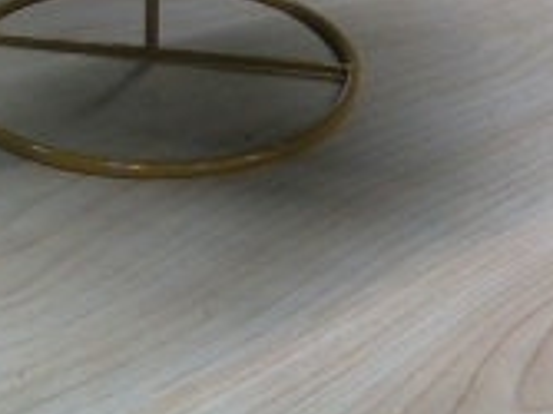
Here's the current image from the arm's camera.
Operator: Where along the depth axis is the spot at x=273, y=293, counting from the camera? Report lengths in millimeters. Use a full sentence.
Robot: Measured from the camera, the spot at x=273, y=293 is 188 mm away.
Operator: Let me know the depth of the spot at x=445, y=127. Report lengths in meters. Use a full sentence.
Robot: The z-distance from the camera to the spot at x=445, y=127 is 0.262 m.
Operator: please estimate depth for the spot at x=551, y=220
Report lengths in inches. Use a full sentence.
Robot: The spot at x=551, y=220 is at a depth of 8.8 in.
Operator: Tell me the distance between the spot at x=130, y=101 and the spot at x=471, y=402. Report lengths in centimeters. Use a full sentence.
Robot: The spot at x=130, y=101 and the spot at x=471, y=402 are 15.5 cm apart.
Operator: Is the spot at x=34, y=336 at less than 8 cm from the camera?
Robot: no
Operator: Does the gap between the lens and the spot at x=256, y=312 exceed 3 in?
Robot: yes
